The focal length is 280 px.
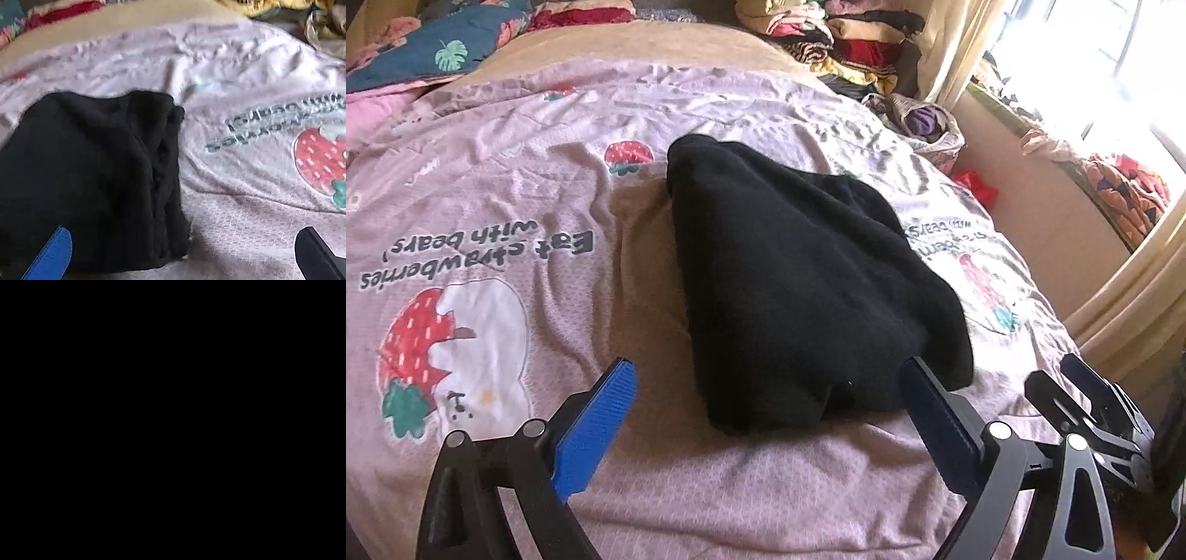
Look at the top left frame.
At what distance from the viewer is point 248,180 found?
0.250 metres

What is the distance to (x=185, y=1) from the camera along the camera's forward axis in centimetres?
127.1

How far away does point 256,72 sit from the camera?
0.444m

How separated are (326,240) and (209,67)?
0.386 metres

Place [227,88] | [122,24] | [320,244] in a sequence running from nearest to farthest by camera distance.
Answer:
1. [320,244]
2. [227,88]
3. [122,24]

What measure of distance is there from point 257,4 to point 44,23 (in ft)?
4.168

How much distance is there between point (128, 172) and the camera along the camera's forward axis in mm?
202

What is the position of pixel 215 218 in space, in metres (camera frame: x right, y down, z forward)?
(0.033, 0.062, 0.213)

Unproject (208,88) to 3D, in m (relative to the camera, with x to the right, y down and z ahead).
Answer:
(0.051, -0.077, 0.413)

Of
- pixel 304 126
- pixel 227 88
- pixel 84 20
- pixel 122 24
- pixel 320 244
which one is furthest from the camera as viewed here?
pixel 84 20

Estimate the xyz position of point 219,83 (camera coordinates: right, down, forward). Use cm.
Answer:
(7.2, -8.8, 43.0)

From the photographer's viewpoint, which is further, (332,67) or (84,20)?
(84,20)

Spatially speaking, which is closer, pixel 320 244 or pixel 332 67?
pixel 320 244

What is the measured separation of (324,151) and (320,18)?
1.390 meters

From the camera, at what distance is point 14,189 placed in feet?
0.665

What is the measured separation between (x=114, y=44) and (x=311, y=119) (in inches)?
20.57

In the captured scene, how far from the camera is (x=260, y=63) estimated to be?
470mm

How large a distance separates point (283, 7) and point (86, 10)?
1.169 meters

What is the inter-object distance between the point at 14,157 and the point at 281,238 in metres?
0.249

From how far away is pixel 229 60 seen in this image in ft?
1.711

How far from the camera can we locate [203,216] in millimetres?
217

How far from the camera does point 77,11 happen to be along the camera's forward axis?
1.542 meters

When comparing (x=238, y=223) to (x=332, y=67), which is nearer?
(x=238, y=223)
